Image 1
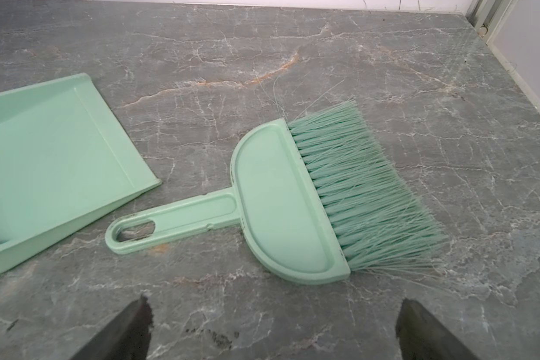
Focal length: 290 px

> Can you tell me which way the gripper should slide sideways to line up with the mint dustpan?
Left.
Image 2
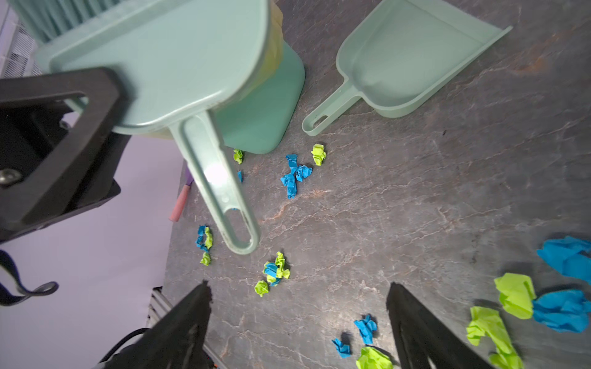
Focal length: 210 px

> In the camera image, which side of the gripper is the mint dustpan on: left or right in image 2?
Right.
